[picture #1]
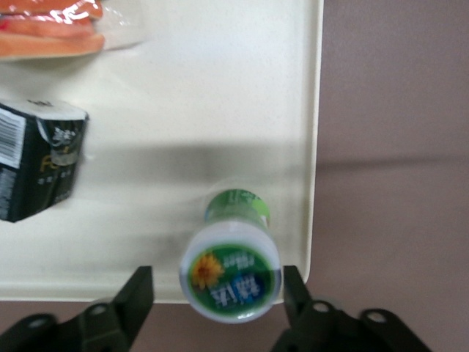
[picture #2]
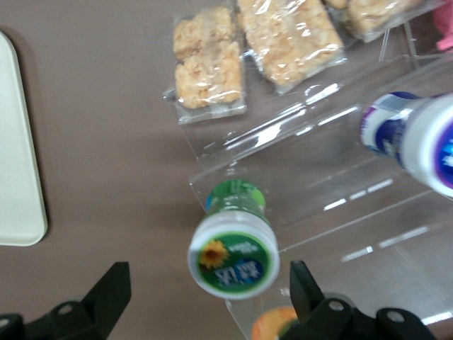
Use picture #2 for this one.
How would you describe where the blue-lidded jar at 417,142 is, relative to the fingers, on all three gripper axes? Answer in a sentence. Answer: The hand-frame displacement from the fingertips to the blue-lidded jar at 417,142 is 10.9 centimetres right, 6.9 centimetres up and 0.3 centimetres back.
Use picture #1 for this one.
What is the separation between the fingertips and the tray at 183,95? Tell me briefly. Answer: Distance from the fingertips to the tray at 183,95: 12.6 centimetres.
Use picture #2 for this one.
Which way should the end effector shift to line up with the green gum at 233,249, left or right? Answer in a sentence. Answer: To center on the green gum at 233,249, the arm must translate right.
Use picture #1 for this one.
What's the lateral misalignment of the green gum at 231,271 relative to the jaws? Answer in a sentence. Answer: For the fingers to line up with the green gum at 231,271, the hand should shift 0.7 centimetres right.
